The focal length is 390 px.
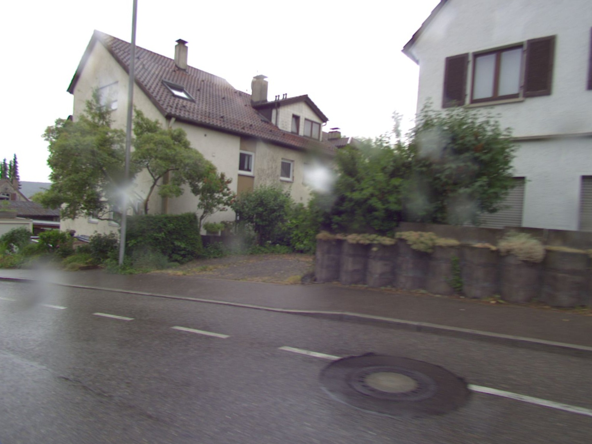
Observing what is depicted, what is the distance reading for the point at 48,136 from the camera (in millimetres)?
11202

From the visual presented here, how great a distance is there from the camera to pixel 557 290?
19.6 ft

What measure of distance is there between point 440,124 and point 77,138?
9.23 m

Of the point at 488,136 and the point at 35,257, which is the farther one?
the point at 35,257

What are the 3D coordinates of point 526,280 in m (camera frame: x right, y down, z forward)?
(3.50, 0.86, 6.14)

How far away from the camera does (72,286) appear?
9.46m

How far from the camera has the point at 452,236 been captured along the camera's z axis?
708cm

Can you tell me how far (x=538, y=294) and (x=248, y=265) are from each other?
25.3 ft

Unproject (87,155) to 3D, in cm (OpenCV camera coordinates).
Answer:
(-559, -173, 1013)

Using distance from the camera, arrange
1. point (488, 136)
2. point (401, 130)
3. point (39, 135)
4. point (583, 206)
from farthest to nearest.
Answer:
point (39, 135) → point (583, 206) → point (401, 130) → point (488, 136)

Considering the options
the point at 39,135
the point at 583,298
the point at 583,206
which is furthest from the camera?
the point at 39,135

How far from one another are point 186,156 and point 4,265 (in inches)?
327

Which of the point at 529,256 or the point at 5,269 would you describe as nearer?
the point at 529,256

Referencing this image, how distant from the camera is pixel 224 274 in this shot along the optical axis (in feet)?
34.1

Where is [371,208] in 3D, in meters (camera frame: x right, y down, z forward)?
(1.49, -0.27, 7.85)

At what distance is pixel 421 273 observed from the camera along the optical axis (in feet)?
23.2

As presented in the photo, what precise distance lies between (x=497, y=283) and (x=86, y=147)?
10.1 metres

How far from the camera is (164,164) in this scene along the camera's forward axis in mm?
12730

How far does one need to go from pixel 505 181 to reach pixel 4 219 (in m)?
29.9

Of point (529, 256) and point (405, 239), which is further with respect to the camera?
point (405, 239)

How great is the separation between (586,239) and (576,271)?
55 cm

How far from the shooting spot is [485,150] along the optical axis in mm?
7132

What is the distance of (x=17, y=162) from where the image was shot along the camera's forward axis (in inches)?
2501
